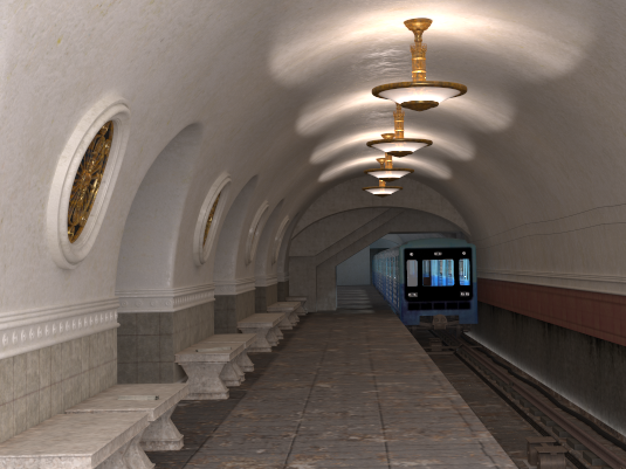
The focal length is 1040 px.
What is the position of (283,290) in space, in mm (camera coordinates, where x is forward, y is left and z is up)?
(29509, 812, -1581)

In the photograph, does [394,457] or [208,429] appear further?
[208,429]

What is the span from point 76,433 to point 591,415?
37.1 ft

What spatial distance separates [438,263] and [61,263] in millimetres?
22456

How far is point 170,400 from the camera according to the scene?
7888 millimetres

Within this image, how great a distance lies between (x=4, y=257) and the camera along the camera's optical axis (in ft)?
19.7

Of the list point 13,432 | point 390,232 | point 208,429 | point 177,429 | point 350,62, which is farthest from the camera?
point 390,232

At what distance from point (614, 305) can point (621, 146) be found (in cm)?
317

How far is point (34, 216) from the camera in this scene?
21.1ft

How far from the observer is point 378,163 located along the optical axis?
26.5 meters

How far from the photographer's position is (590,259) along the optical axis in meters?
15.4

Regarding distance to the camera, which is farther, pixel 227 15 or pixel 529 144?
pixel 529 144

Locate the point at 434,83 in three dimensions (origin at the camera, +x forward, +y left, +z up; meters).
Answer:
(10.34, -1.22, 1.52)

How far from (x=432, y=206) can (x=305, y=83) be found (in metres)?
17.7

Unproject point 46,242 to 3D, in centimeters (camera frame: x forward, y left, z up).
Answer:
(674, 169, -5)

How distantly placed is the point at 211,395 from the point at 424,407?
2487mm

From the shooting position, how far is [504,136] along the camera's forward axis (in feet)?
54.0

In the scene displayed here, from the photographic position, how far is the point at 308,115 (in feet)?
49.3

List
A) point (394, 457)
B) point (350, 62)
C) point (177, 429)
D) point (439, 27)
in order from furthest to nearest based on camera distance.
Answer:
1. point (350, 62)
2. point (439, 27)
3. point (177, 429)
4. point (394, 457)

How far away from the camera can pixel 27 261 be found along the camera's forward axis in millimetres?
6419

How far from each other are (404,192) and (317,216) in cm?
261

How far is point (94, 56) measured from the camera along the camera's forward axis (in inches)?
249

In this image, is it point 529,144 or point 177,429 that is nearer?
point 177,429
